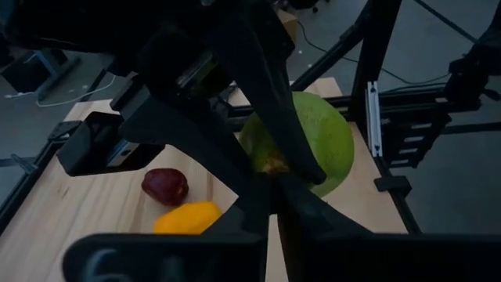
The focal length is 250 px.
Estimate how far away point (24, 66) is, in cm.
239.6
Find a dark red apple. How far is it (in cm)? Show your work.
Position in the image: (164, 185)
Edge pixels: (142, 187), (188, 187)
Size in the image = 188 - 142 = 46 px
Real size ≈ 8.1 cm
Depth = focal length * real size / size in the image = 250 * 8.1 / 46 = 44.0 cm
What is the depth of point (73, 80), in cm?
255.5
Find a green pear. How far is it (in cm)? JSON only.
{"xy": [326, 126], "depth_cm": 12.8}
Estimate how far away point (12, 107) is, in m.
2.342
